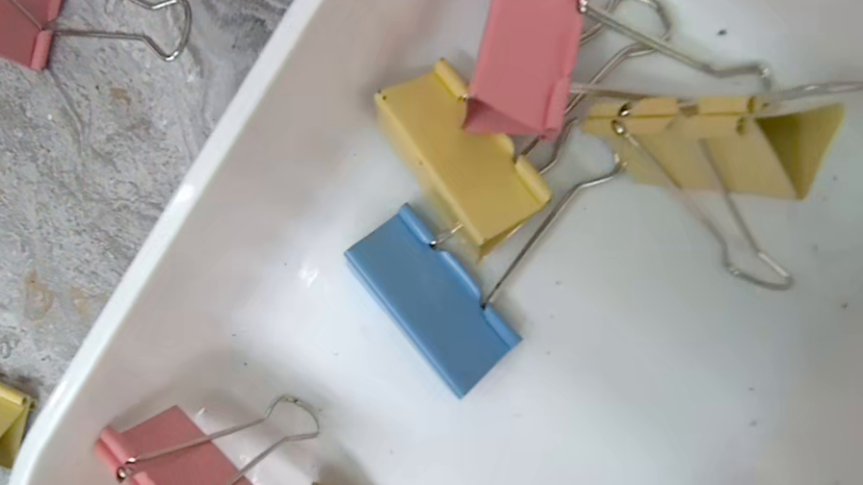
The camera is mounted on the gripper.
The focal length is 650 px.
Q1. With y measured upward from the image's bottom edge, which of the blue clip located at x=415, y=276 or the yellow clip located at x=485, y=185 comes first when sorting by y descending? Return JSON.
A1. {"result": "the yellow clip"}

Q2. Splitting the photo down the middle, which half would be safe to throw away if the part of the shallow white plastic tray located at x=743, y=469 is needed, left or right? Return JSON.
A2. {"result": "left"}

Q3. In pixel coordinates with the origin at the top-left and y increasing downward, which has the smaller y value: the yellow clip located at x=485, y=185 or the pink clip located at x=524, y=60? Return JSON.
A3. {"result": "the pink clip"}

